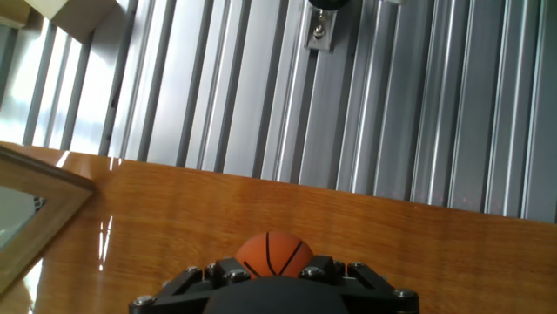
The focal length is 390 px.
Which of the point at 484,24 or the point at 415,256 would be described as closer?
the point at 415,256

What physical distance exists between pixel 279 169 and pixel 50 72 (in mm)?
256

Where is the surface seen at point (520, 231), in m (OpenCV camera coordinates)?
(0.243, 0.079, 0.400)

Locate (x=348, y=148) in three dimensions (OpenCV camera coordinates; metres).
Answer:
(0.070, -0.005, 0.407)

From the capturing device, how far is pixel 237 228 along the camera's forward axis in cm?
39.3

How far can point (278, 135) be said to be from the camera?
40.7 centimetres

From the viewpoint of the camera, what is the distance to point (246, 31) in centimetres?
41.6

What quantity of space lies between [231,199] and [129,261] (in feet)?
0.381

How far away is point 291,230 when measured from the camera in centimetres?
39.5

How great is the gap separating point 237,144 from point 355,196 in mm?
132

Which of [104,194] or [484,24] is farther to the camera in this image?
[484,24]

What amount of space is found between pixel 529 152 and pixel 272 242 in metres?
0.359

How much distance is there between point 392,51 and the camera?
0.417 metres

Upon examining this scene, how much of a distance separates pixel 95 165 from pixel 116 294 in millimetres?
128

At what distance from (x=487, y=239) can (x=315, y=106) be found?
0.219 meters

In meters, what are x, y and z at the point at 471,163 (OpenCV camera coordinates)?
(0.197, 0.010, 0.409)

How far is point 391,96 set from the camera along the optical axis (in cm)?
41.3

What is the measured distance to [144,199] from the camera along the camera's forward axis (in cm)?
39.4

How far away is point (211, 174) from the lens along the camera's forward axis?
1.305 feet

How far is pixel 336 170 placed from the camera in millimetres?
405

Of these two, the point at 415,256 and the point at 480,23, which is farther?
the point at 480,23
